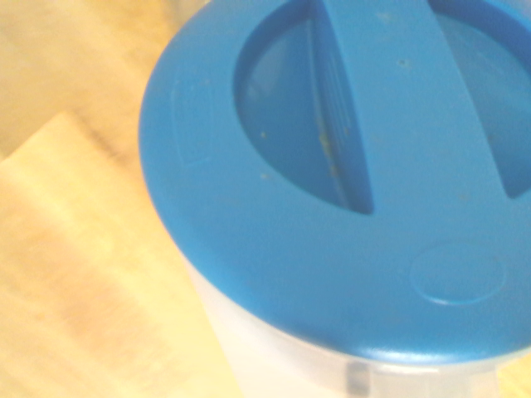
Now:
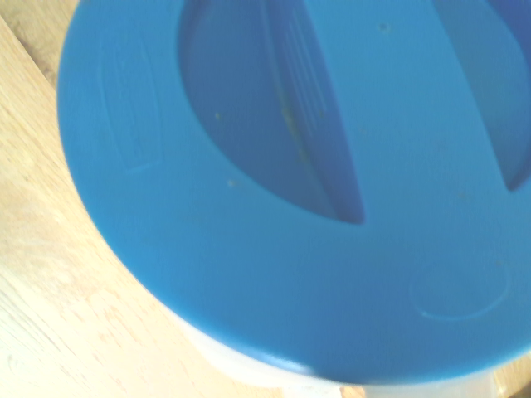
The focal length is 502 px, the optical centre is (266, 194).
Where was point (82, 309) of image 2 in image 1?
out of view
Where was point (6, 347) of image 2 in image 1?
out of view
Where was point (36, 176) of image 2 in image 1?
[114, 263]
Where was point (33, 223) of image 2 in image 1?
[119, 314]
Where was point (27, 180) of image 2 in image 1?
[107, 269]
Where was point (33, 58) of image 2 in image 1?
[96, 150]
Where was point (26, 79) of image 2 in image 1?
[92, 170]
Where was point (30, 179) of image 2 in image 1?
[109, 268]
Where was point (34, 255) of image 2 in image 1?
[125, 349]
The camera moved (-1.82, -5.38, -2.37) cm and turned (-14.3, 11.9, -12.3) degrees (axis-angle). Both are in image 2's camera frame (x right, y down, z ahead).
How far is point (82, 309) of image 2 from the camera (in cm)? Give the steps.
Same point in image 1: out of view, so can't triangulate
Estimated depth ≈ 40.3 cm
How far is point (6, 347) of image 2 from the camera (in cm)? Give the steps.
Same point in image 1: out of view, so can't triangulate
Estimated depth ≈ 40.5 cm
